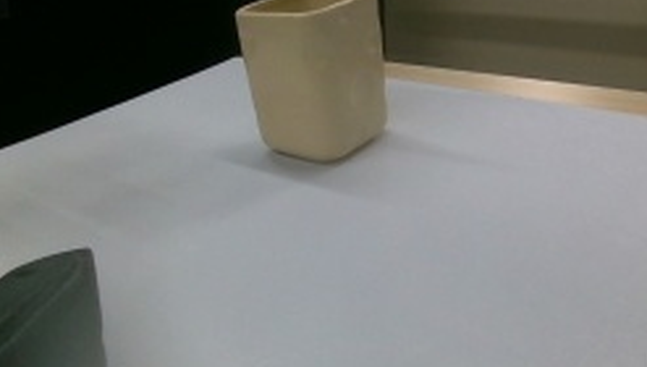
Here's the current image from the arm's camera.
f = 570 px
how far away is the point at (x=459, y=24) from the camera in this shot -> I'd estimate 164.9 cm.
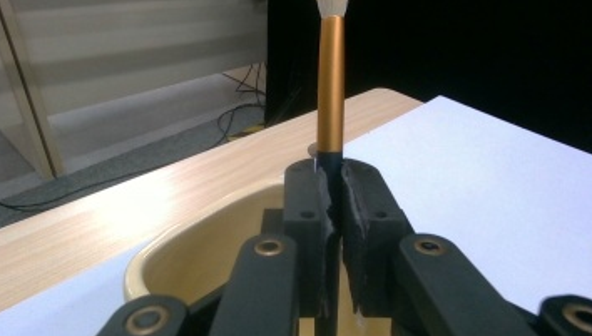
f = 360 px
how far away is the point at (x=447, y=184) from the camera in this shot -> I'd estimate 36.5 cm.
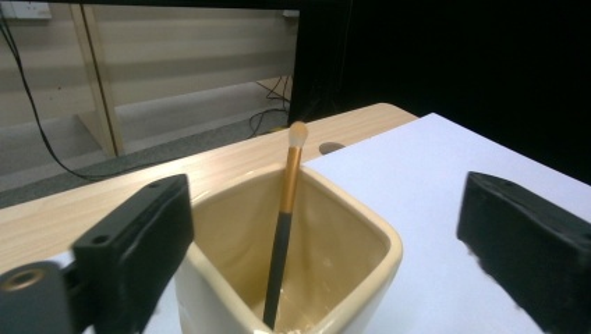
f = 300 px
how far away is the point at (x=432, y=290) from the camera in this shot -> I'd estimate 24.7 cm.
